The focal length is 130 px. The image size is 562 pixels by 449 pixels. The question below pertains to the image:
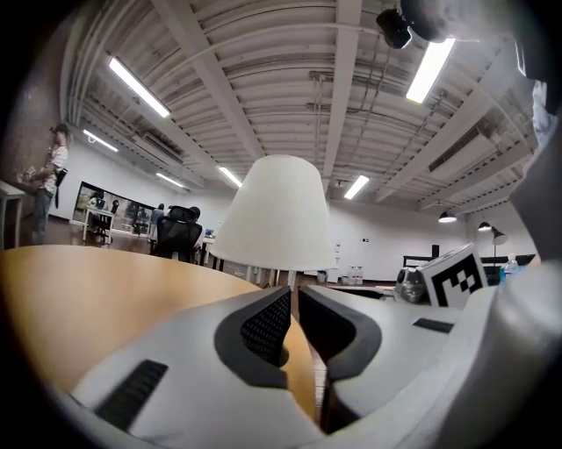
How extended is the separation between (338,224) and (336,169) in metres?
1.547

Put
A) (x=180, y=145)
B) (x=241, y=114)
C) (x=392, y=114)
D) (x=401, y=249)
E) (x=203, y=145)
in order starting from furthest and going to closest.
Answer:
1. (x=401, y=249)
2. (x=203, y=145)
3. (x=180, y=145)
4. (x=241, y=114)
5. (x=392, y=114)

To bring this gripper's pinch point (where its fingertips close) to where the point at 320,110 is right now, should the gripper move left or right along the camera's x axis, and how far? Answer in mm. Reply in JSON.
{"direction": "right", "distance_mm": 425}

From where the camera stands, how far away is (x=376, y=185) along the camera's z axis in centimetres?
324.3

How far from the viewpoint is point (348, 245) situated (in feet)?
11.651

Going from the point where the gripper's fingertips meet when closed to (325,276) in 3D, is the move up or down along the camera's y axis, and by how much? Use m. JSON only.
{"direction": "down", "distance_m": 1.392}

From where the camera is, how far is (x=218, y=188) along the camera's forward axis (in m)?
4.238

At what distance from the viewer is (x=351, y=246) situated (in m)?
3.526

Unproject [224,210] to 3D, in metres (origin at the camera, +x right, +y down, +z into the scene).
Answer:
(-2.135, -0.318, 4.030)

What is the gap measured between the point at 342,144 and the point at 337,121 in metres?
0.820

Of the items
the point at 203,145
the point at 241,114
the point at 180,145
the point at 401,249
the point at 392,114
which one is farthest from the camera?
the point at 401,249

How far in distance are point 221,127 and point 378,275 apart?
5.271 meters

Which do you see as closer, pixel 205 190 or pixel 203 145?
pixel 203 145

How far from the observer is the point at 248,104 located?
1.569 metres

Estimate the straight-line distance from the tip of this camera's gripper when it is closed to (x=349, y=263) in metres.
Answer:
3.902

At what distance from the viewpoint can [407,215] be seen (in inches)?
133.41

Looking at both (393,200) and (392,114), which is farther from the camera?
(393,200)

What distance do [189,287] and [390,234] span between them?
453.7 centimetres

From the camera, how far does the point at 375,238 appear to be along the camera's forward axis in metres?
3.470

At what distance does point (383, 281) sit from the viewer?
3.177 meters

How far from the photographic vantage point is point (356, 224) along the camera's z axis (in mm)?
3627

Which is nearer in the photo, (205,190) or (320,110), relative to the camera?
(320,110)

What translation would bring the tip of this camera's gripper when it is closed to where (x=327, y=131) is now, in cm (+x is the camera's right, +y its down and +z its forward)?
(61.4, -156.2, 181.8)

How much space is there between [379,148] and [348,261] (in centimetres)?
290.2

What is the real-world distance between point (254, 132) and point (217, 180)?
292.6 centimetres

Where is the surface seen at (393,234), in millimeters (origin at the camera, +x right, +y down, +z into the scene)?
(3137, 426, 3382)

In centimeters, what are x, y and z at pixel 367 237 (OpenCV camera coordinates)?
(225.5, 48.7, 351.2)
